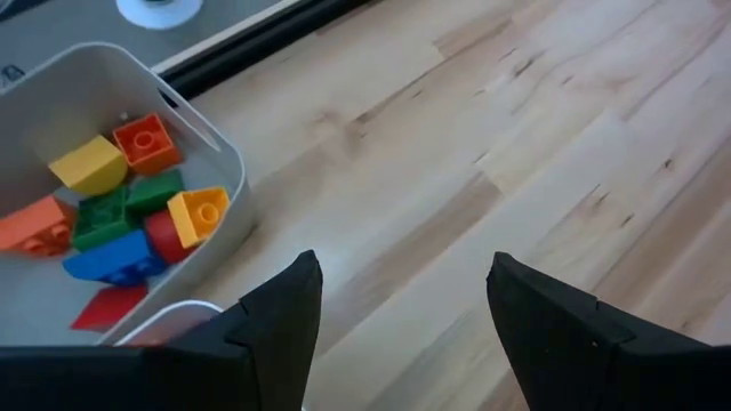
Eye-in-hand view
Sliding the orange block at pixel [37, 227] straight sideways in the image until it meets the red block at pixel [161, 232], which direction would it travel: left or right? Answer: right
If a tool sweeps the orange block at pixel [37, 227] rightward in the camera image, does the orange block at pixel [37, 227] get closer to the red block at pixel [161, 232]? Answer: yes
Would cropping away the left half of the photo leave the long blue block at pixel [122, 262] in it? Answer: no
